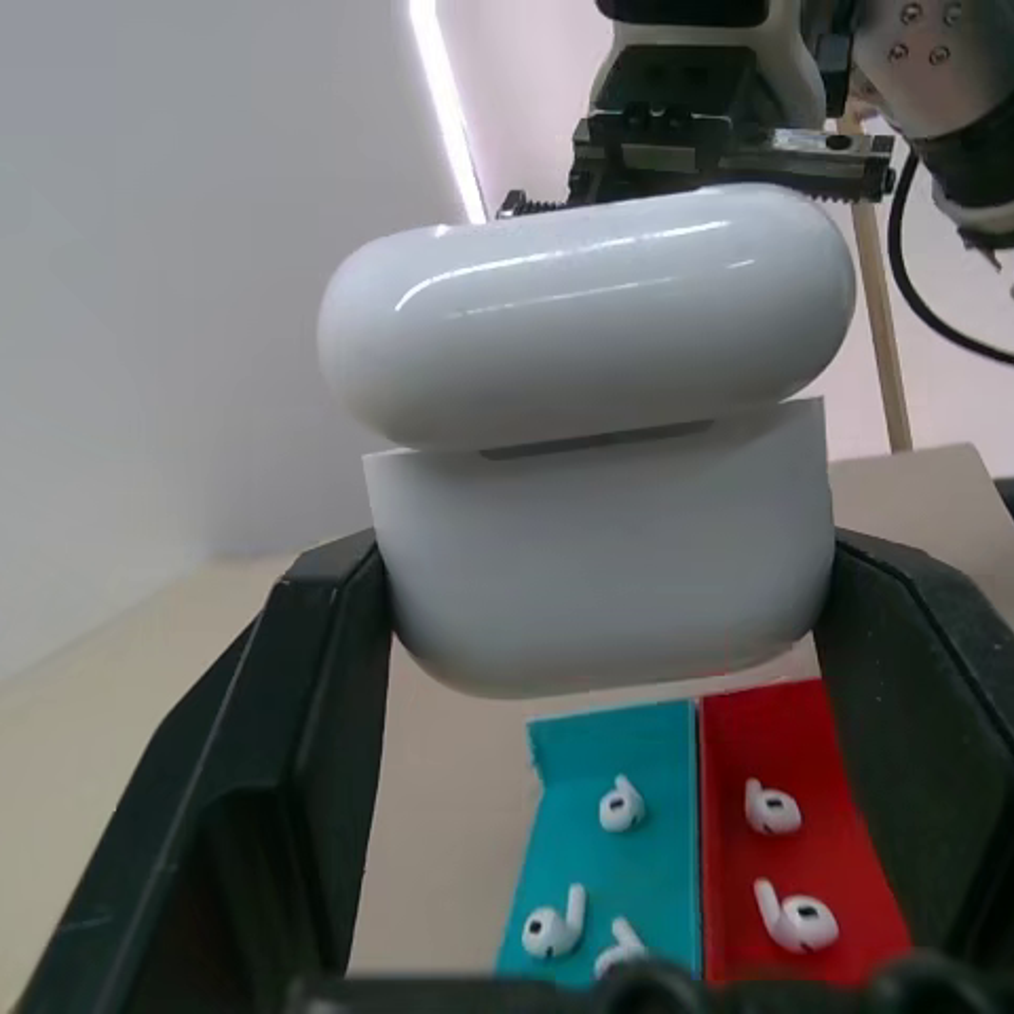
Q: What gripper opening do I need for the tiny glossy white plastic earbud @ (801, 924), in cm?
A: The tiny glossy white plastic earbud @ (801, 924): about 1.5 cm.
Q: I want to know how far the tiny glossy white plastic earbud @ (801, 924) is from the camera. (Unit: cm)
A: 23.4 cm.
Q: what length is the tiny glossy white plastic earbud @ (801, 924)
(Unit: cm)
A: around 2.3 cm
